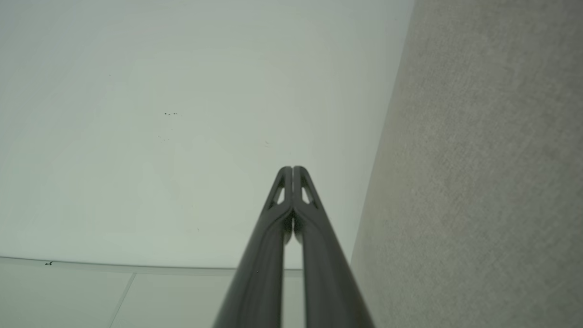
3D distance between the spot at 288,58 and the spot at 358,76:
17 centimeters
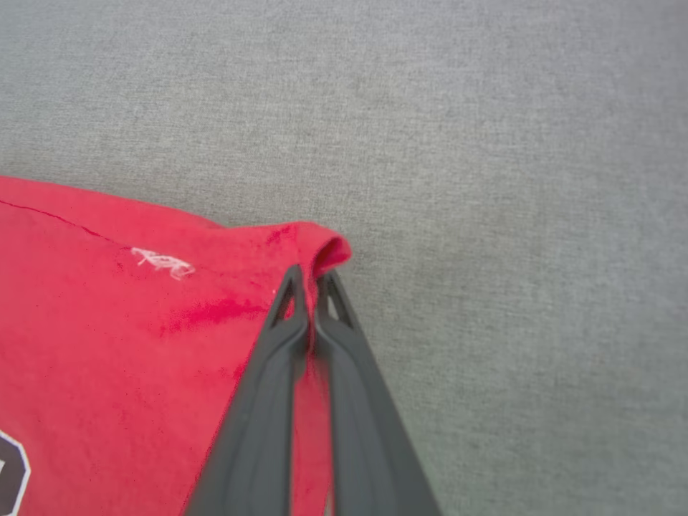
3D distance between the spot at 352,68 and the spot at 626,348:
19 centimeters
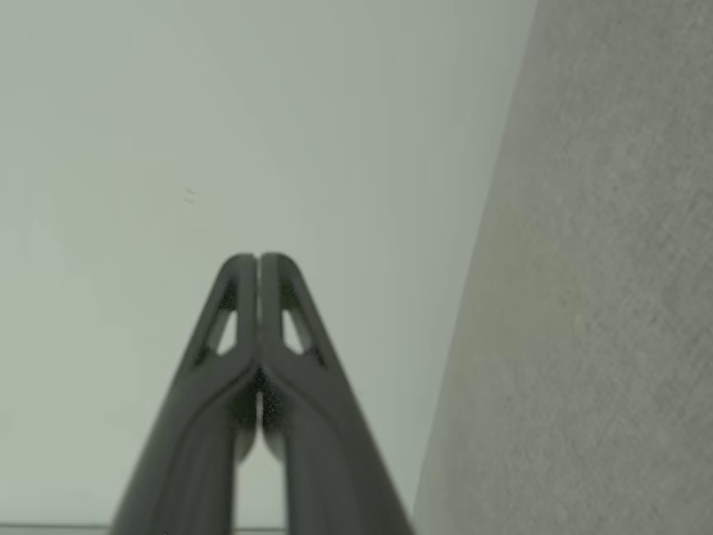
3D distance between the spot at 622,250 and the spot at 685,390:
6 centimeters
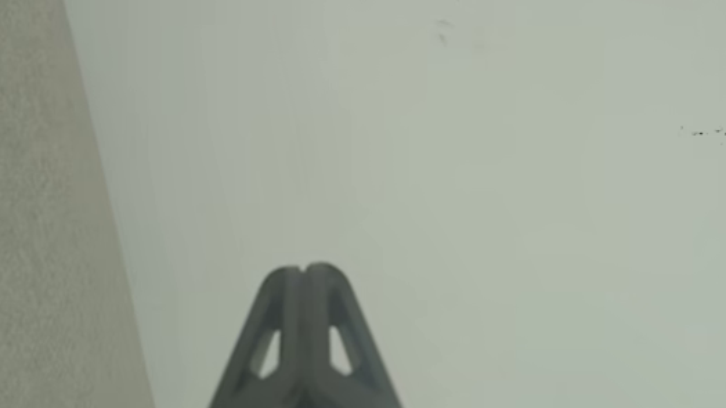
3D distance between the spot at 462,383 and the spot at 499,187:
27 centimeters
